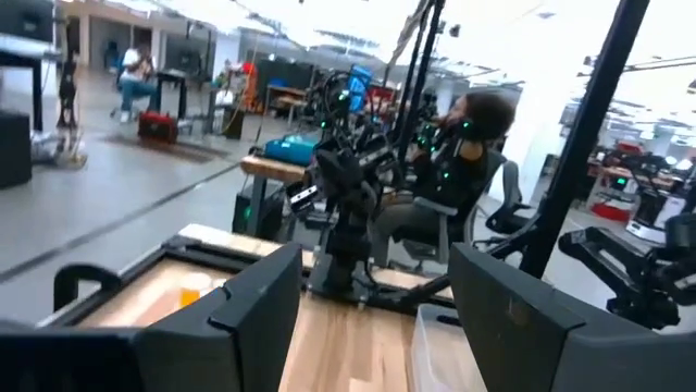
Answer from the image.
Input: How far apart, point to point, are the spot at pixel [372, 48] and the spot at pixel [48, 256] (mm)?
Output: roughly 4339 mm
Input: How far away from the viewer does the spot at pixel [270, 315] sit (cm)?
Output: roughly 7.4 cm
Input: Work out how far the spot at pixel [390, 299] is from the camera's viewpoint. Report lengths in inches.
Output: roughly 28.5 in
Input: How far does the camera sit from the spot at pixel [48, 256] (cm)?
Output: roughly 203.0 cm
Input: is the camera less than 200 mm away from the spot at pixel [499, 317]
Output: yes
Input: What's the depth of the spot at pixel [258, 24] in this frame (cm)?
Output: roughly 485.8 cm
